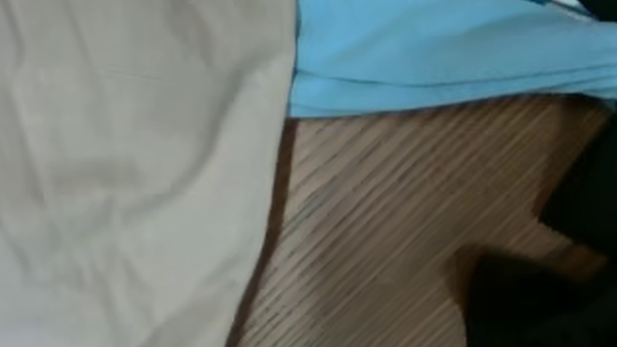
Is the separation between the spot at [133, 20] and the camera under 20 inches? Answer: yes
Find the distance between the spot at [264, 92] and the camera. In inches, please. Answer: Roughly 10.6 inches from the viewpoint.
How far does the camera sit from the spot at [477, 72] in inches? Answer: 10.0 inches.
How far away from the viewer does the spot at [231, 308] sit in inches? Answer: 11.4 inches.
distance camera the spot at [370, 258]
In inches, please. Answer: About 11.2 inches from the camera.
How far off is the spot at [606, 318] from whoever took this picture in inches? Answer: 10.4 inches.
Looking at this photo, what's the depth of the spot at [18, 274] in inches? Answer: Looks like 11.5 inches.
